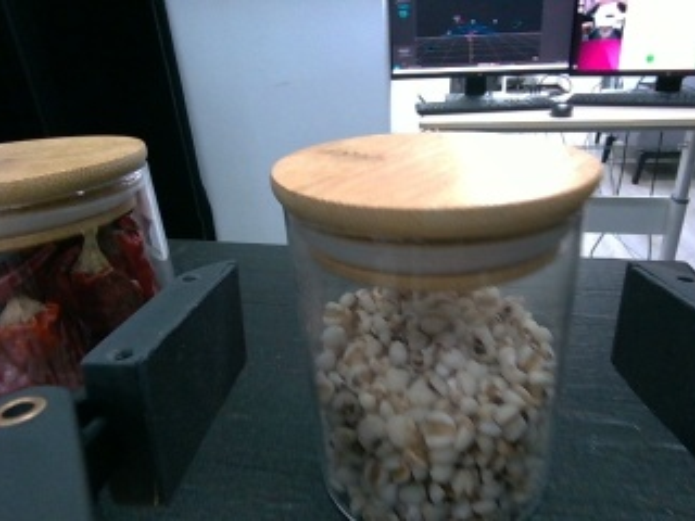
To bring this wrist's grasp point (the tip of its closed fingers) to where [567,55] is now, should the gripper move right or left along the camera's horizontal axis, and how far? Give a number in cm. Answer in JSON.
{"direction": "right", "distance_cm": 66.5}

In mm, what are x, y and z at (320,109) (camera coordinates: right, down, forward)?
(-98, -568, 1796)

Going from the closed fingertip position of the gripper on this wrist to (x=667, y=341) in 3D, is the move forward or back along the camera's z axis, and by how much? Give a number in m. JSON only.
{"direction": "back", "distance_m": 0.032}

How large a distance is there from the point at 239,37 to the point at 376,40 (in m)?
0.48

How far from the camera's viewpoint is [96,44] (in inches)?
50.56

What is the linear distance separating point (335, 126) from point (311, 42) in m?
0.30

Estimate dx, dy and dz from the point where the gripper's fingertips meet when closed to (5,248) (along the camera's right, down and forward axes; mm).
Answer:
(-102, -10, 12)

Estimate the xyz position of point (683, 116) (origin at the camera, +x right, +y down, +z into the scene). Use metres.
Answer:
(0.848, -0.366, 1.120)

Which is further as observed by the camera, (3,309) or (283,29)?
(283,29)

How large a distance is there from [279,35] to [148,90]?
0.57 metres

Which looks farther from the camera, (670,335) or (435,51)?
(435,51)

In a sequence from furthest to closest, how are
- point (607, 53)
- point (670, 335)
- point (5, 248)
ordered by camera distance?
point (607, 53) > point (5, 248) > point (670, 335)

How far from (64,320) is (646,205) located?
1673mm

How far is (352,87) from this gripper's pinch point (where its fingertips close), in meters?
1.77

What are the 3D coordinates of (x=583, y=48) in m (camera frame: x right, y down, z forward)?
(0.725, -0.652, 1.391)

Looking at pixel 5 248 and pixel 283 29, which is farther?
pixel 283 29

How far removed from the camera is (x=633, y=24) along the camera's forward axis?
1325 mm

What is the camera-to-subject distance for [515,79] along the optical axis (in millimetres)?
1515

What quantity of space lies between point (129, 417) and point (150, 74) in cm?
144.4

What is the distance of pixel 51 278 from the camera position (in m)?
0.13

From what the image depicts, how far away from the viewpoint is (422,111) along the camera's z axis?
133.6cm

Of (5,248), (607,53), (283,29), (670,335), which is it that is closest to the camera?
(670,335)

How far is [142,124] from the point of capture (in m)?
1.37

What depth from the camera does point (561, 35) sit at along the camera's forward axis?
1388 millimetres

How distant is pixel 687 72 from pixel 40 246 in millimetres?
1715

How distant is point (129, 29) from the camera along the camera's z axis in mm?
1279

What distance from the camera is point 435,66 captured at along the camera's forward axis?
1.48 m
